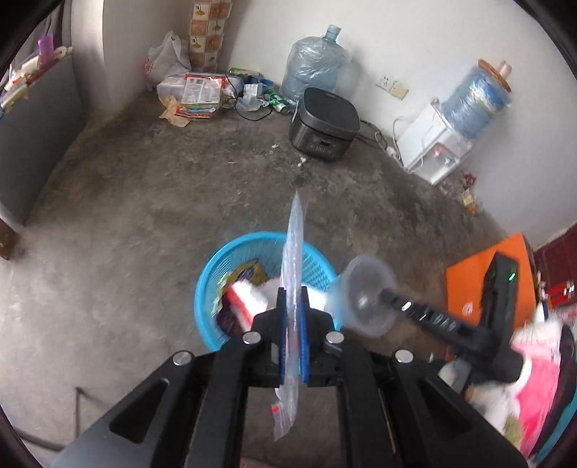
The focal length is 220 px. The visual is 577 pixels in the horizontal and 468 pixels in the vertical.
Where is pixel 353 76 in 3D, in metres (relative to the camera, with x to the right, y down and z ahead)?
(0.331, -0.856, 0.874)

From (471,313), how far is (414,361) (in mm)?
892

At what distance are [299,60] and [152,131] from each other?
676 millimetres

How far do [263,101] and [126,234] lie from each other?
2.577ft

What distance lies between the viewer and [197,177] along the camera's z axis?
2.121 feet

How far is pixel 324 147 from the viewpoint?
0.75m

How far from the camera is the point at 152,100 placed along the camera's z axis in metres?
0.73

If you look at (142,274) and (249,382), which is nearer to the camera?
(249,382)

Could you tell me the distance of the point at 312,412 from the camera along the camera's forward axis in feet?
1.53

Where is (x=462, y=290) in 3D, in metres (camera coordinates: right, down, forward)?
(0.721, 0.202, 0.700)

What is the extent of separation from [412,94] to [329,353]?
131.3 centimetres

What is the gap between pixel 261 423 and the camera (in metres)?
0.42

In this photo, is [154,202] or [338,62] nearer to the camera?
[154,202]

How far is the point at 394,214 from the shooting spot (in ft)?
2.79

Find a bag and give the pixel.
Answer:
(294, 252)

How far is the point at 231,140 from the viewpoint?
29.59 inches

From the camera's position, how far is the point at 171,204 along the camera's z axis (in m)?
0.58

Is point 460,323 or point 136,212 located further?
point 136,212
